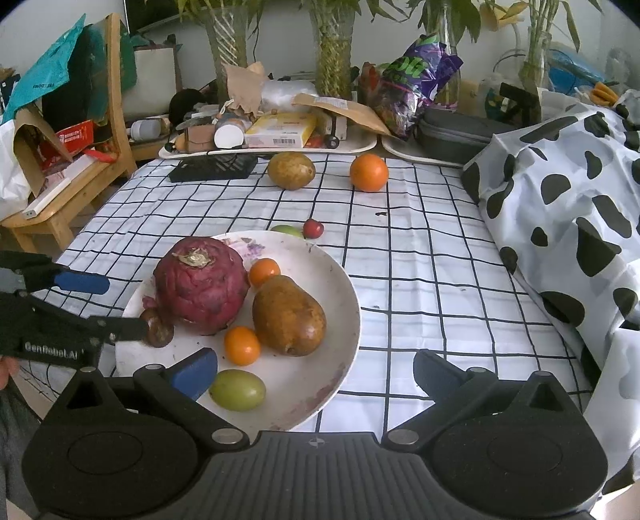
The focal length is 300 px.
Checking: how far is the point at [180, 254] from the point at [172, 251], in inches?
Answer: ~0.5 in
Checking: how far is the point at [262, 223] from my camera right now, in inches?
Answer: ~13.9 in
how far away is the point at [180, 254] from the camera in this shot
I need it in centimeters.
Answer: ~20.3 cm
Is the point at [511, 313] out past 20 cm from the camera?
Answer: yep
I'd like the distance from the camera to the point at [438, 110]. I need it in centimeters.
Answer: ~44.2 cm
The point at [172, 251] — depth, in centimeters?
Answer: ~20.9 cm
